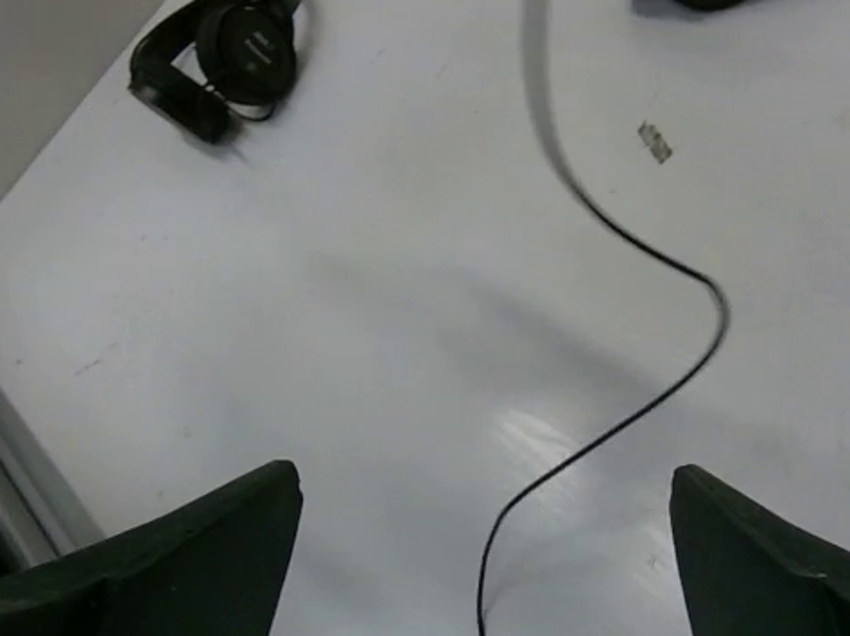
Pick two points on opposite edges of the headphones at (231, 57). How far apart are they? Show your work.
Real span: about 12.1 cm
Edges: (153, 107), (291, 21)
Span in the image = sqrt((291 - 153)^2 + (107 - 21)^2) = 163 px
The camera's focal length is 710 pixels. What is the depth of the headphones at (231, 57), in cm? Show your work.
Depth = focal length * real span / span in the image = 710 * 12.1 / 163 = 52.7 cm
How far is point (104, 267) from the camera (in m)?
0.549
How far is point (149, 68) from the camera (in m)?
0.509
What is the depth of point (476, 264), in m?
0.409
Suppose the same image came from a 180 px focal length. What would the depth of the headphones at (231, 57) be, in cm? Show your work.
Depth = focal length * real span / span in the image = 180 * 12.1 / 163 = 13.4 cm
